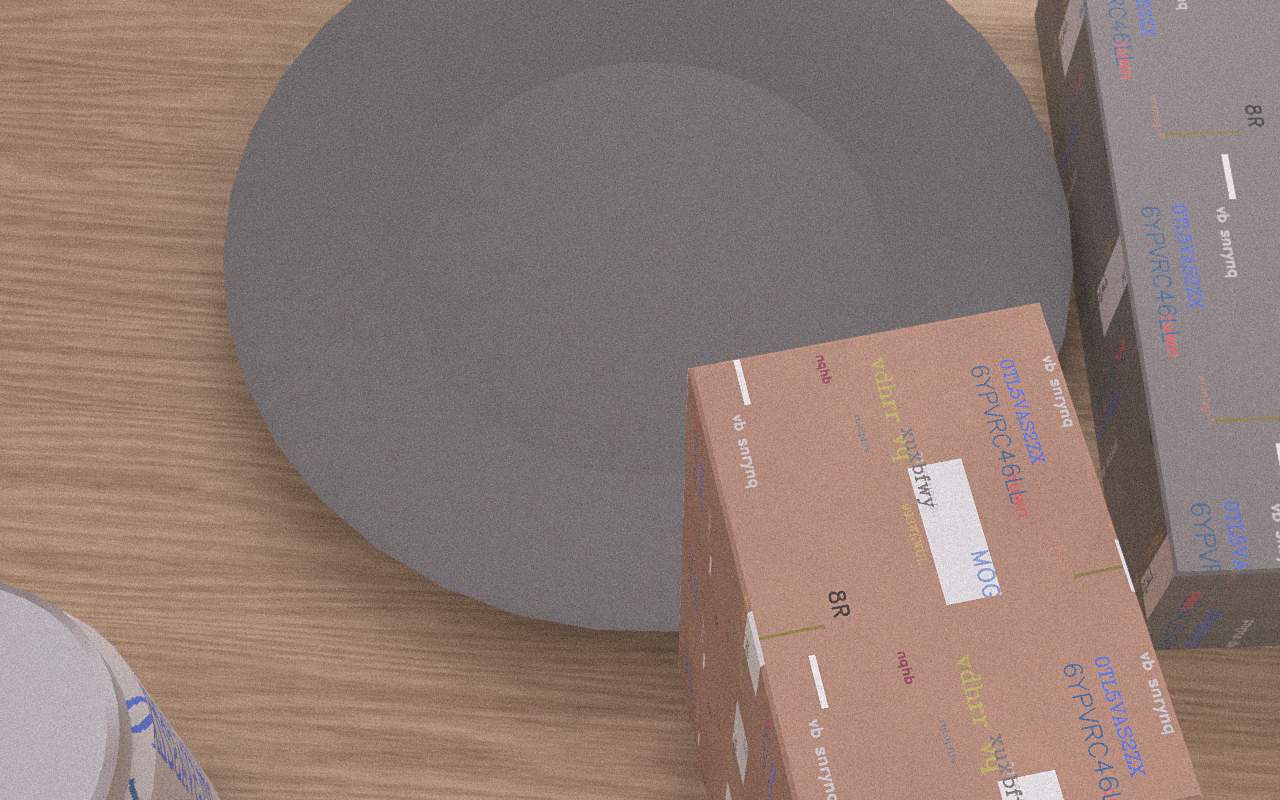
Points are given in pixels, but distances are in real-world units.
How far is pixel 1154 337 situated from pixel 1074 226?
0.234ft

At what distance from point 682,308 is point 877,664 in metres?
0.228

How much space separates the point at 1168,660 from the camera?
20.48 inches

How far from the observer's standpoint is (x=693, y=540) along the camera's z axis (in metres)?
0.419

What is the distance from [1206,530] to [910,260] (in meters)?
0.123

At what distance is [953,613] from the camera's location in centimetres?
34.9

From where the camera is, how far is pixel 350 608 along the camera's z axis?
0.528 m

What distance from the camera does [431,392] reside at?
54.7cm

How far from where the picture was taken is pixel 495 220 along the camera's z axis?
0.573 m

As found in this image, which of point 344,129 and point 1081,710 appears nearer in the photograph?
point 1081,710

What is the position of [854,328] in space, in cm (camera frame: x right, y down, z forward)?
(5.8, -1.9, 55.7)

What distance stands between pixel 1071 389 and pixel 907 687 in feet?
0.747

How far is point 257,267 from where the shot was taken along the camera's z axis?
0.551 metres

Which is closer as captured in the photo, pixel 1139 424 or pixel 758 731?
pixel 758 731

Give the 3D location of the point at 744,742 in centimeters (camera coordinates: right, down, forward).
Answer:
(2.0, 6.5, 39.4)

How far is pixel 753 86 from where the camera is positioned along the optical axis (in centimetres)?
59.1

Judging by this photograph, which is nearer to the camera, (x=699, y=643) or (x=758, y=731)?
(x=758, y=731)
